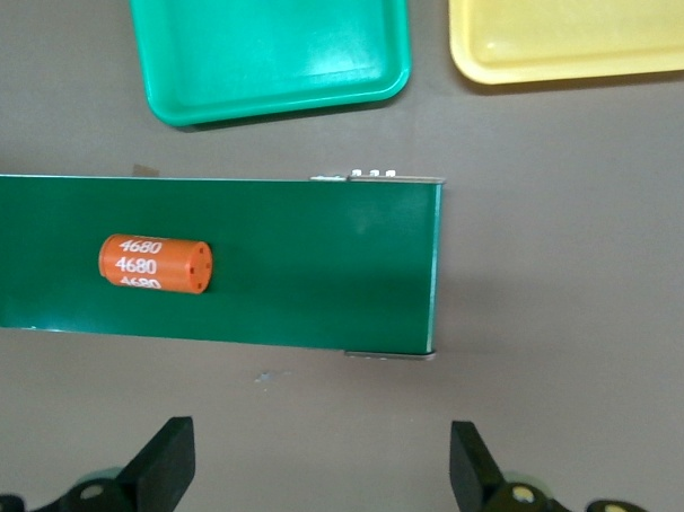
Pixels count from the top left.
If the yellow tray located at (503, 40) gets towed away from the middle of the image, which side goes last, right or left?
Left.

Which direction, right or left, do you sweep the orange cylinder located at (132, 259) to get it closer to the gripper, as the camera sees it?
Right.

